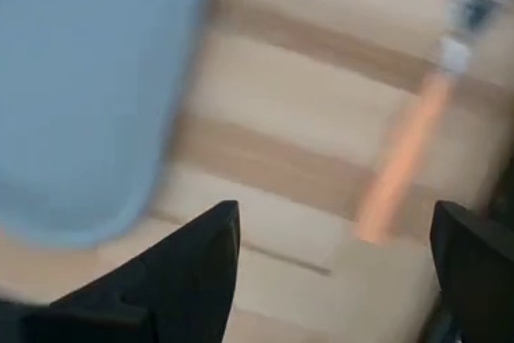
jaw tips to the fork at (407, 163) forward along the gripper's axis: 16.4cm
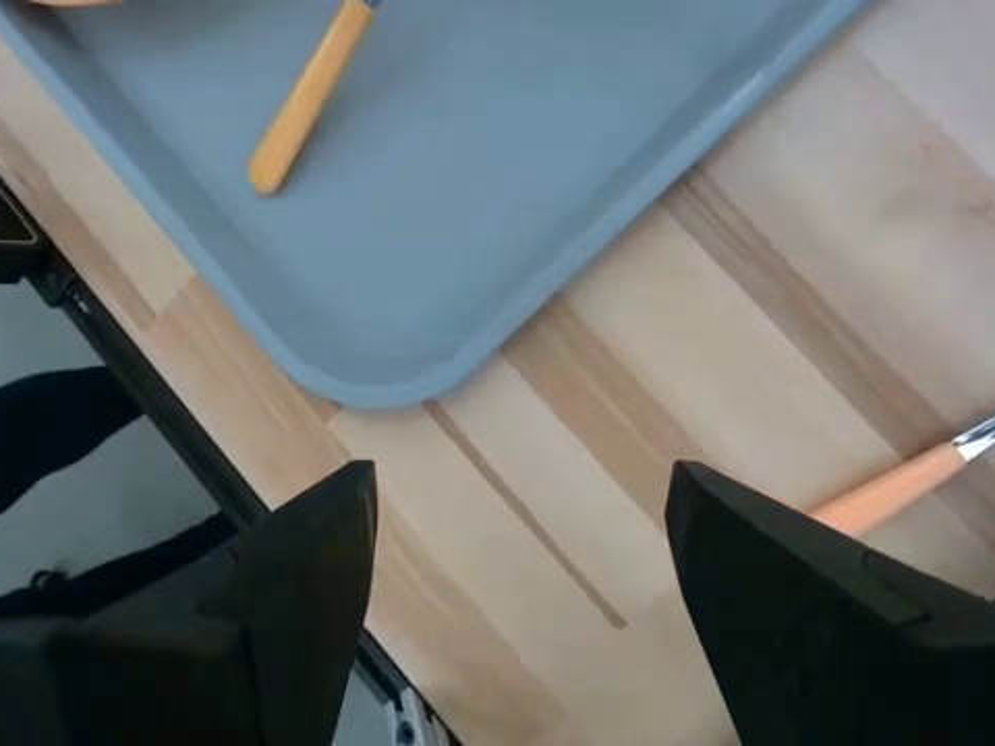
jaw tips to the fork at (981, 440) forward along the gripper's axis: 12.8cm
